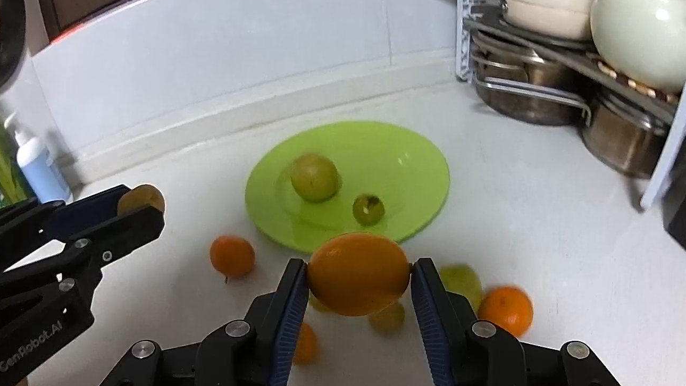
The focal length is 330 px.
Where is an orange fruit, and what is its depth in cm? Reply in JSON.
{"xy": [358, 273], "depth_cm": 11.1}
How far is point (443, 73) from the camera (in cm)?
55.8
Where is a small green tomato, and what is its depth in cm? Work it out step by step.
Location: (369, 209)
Edges: (363, 194), (373, 225)
Span in the image = sqrt((373 - 363)**2 + (225 - 194)**2) = 33 px
Real span ~ 3.0 cm
Depth = focal length * real span / span in the image = 330 * 3.0 / 33 = 30.0 cm
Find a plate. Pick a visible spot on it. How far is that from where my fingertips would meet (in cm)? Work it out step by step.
Where the fingertips would meet: pixel (363, 268), depth ~ 12.9 cm
Plate: pixel (419, 164), depth ~ 36.3 cm
Ahead = object depth - fingertip depth = 36.3 - 12.9 = 23.4 cm
Right of the fingertips ~ 6.5 cm
Down from the fingertips ~ -5.1 cm
Total distance = sqrt(ahead**2 + right**2 + down**2) = sqrt(23.4**2 + 6.5**2 + (-5.1)**2) = 24.8 cm
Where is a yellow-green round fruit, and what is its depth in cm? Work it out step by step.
Location: (314, 177)
Edges: (303, 154), (326, 200)
Span in the image = sqrt((326 - 303)**2 + (200 - 154)**2) = 51 px
Real span ~ 5.2 cm
Depth = focal length * real span / span in the image = 330 * 5.2 / 51 = 33.6 cm
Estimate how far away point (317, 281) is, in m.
0.12
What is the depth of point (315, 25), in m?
0.46
